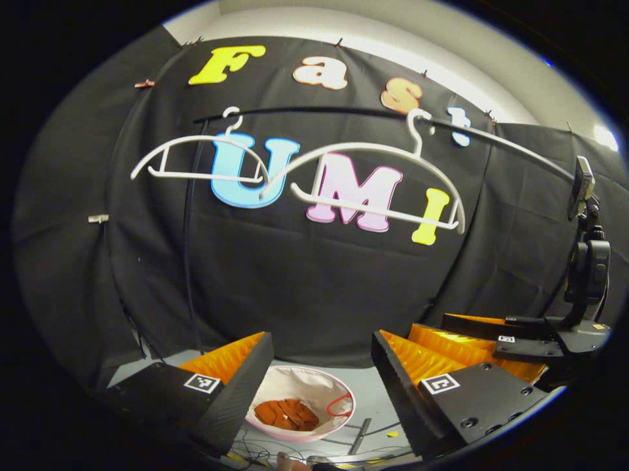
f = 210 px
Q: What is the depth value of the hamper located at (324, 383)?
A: Somewhere near 50.2 centimetres.
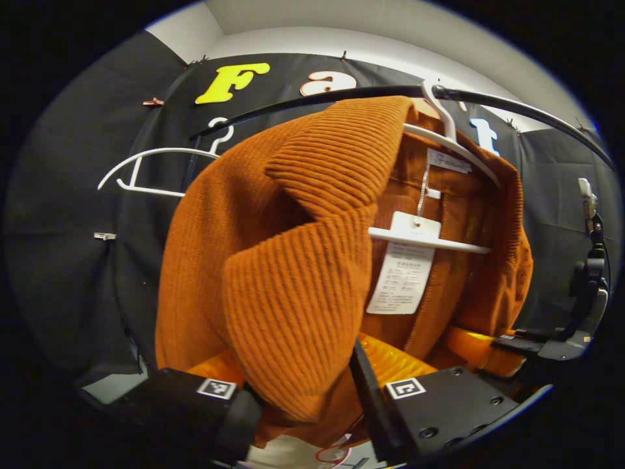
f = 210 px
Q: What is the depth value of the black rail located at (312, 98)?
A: Somewhere near 20.9 centimetres.
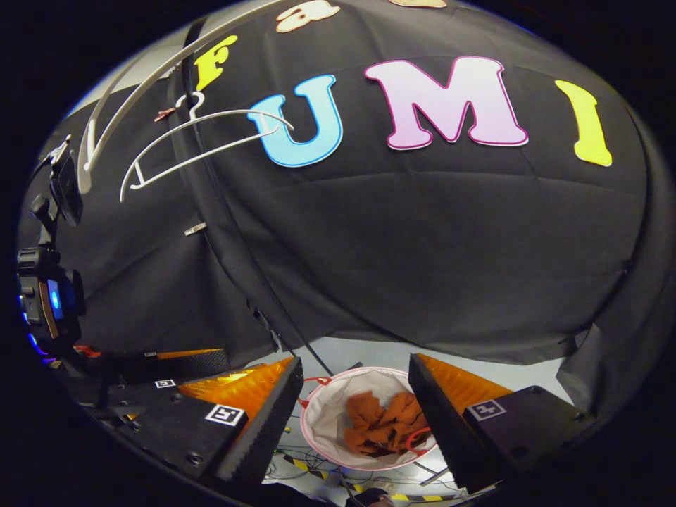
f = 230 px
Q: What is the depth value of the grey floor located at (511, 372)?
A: Somewhere near 40.7 centimetres.
